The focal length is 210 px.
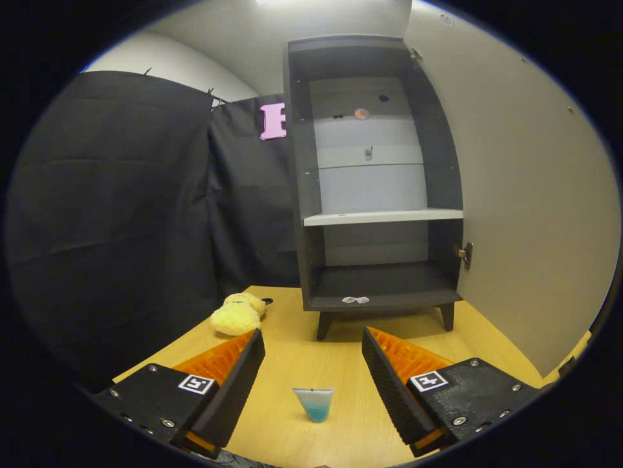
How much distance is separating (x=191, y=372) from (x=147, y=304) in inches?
34.26

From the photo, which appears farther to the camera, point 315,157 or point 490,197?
point 315,157

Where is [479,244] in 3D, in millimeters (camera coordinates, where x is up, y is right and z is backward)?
(-16, 293, -287)

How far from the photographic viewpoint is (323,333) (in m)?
0.43

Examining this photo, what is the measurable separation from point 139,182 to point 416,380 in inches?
40.71

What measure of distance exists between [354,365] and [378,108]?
84.0cm

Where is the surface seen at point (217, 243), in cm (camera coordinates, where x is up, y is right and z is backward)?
(-5.0, -46.4, -98.2)

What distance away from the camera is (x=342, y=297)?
422mm

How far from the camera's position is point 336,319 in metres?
0.51

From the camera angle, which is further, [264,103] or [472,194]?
[264,103]

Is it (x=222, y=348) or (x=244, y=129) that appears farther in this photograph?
(x=244, y=129)

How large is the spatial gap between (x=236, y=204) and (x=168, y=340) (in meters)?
0.81

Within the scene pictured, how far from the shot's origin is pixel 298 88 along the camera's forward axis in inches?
16.89

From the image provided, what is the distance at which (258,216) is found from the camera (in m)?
0.96

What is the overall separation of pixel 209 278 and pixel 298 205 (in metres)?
0.81

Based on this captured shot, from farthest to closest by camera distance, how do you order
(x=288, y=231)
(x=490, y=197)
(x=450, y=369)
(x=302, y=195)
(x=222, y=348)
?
(x=288, y=231), (x=302, y=195), (x=490, y=197), (x=222, y=348), (x=450, y=369)

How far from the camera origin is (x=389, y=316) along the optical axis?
1.615 ft

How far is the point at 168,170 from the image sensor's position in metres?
0.81

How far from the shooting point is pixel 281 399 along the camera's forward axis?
0.812ft

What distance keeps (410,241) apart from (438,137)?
35.4cm

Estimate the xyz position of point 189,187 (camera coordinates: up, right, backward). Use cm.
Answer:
(27.1, -60.8, -91.4)

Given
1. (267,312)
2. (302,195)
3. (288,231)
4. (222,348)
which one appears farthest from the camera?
(288,231)

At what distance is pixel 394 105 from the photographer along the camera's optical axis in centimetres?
57.0
